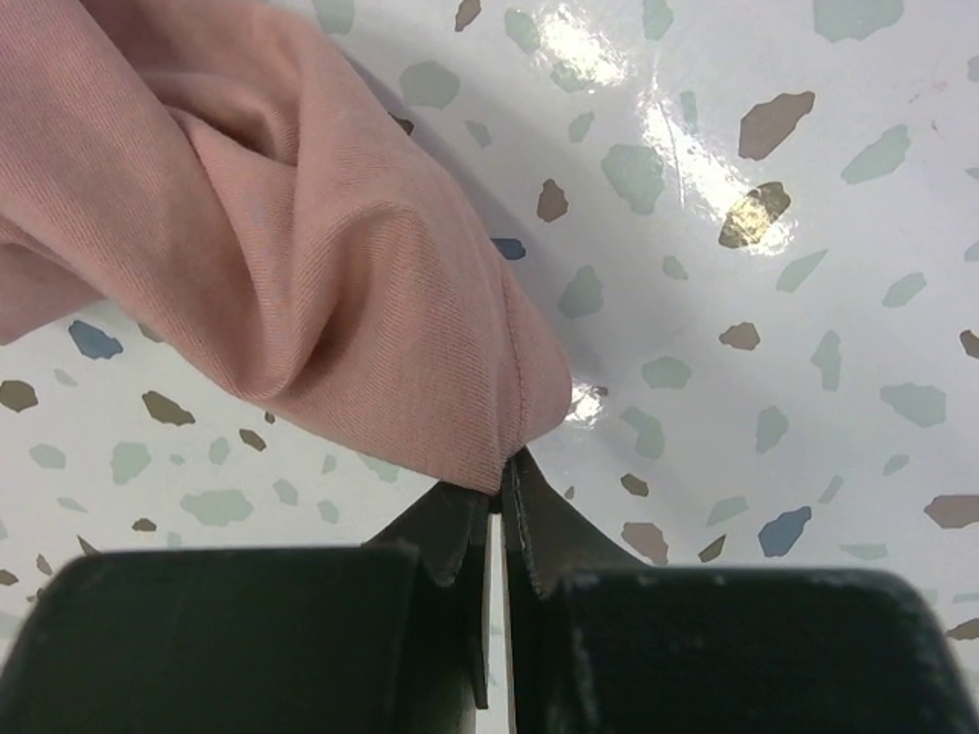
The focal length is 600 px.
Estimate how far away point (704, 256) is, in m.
0.166
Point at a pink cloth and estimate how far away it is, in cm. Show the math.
Pixel: (205, 172)
Opposite edges: (226, 389), (333, 46)
Span in the image = sqrt((333 - 226)^2 + (389 - 46)^2) = 359 px
Real span ≈ 8.9 cm
Depth = focal length * real span / span in the image = 600 * 8.9 / 359 = 14.9 cm
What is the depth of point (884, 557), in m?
0.194
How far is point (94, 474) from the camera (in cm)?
22.1
